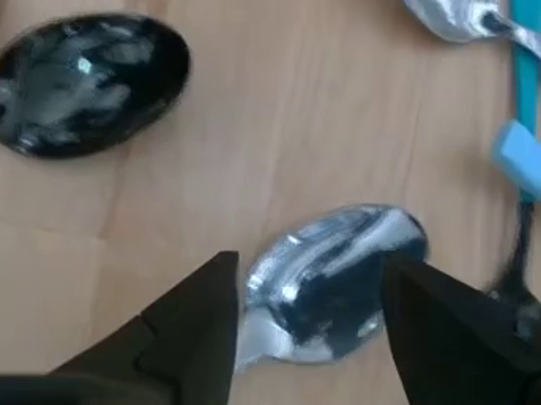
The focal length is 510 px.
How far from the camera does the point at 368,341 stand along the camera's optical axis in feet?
0.556

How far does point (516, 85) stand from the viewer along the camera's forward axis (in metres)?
0.188

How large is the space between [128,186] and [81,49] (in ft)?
0.141

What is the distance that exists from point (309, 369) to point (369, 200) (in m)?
0.058

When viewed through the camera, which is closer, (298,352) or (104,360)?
(104,360)

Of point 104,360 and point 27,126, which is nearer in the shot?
point 104,360

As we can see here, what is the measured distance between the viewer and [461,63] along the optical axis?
7.33 inches

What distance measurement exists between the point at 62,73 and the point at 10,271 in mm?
60

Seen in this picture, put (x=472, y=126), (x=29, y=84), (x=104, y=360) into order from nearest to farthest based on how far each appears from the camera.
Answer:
(x=104, y=360), (x=29, y=84), (x=472, y=126)

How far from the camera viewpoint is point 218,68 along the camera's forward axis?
0.167 meters

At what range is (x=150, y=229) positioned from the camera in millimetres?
159

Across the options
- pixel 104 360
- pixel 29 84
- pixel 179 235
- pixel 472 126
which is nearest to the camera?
pixel 104 360

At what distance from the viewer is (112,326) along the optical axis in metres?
0.154

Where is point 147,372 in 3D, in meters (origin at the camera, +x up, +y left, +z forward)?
(-0.019, 0.014, 0.059)

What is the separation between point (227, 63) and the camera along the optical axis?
0.552ft

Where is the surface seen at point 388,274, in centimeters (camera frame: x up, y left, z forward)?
(-1.4, -2.3, 10.2)

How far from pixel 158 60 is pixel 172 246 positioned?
5.7 cm

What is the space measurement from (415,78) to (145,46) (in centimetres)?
9.7

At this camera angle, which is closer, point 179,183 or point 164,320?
point 164,320

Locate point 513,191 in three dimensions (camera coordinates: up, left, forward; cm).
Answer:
(0.4, -8.8, 18.6)

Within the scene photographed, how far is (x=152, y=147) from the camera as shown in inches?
6.33

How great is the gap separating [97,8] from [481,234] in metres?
0.151

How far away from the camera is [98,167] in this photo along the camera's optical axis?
15.7 cm
